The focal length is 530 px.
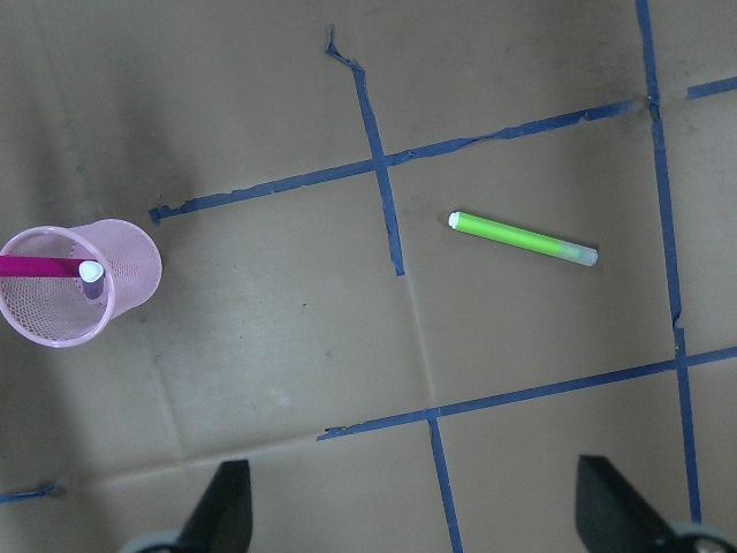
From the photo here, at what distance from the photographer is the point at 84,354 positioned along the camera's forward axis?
1.633ft

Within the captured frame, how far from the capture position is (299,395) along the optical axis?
1.658 feet

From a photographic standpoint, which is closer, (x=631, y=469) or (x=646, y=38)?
(x=646, y=38)

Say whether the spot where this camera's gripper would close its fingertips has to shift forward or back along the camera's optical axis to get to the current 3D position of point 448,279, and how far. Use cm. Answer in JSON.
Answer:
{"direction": "forward", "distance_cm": 32.3}

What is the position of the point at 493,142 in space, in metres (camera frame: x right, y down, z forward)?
(0.102, -0.113, 0.459)

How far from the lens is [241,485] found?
0.440 ft

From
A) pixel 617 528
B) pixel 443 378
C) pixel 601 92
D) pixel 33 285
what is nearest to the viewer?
pixel 617 528

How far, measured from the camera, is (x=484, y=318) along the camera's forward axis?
0.49 m

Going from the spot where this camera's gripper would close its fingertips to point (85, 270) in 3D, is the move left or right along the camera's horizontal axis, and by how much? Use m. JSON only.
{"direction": "left", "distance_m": 0.215}

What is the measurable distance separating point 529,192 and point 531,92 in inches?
3.31

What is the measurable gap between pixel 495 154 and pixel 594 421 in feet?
0.89

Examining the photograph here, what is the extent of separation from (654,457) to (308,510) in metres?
0.34

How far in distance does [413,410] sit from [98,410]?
0.991 ft

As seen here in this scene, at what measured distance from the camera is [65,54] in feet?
1.46

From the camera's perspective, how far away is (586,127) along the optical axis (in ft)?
1.50

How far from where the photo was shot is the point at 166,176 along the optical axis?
0.47m

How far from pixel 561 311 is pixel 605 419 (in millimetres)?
118

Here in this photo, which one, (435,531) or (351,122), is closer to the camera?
(351,122)

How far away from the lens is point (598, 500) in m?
0.13

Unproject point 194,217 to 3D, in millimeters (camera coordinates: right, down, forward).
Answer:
(-161, -49, 472)

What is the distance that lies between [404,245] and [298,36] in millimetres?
198

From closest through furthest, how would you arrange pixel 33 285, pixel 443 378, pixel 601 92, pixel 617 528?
pixel 617 528 → pixel 33 285 → pixel 601 92 → pixel 443 378

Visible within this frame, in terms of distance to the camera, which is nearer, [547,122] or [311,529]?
[547,122]

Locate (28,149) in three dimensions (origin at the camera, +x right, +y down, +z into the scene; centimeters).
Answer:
(-30.2, -10.8, 46.1)

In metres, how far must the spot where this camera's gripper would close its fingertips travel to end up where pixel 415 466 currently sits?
0.38

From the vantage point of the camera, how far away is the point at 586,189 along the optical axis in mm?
467

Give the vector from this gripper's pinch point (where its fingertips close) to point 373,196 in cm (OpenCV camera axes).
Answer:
(-1.2, -12.7, 30.9)
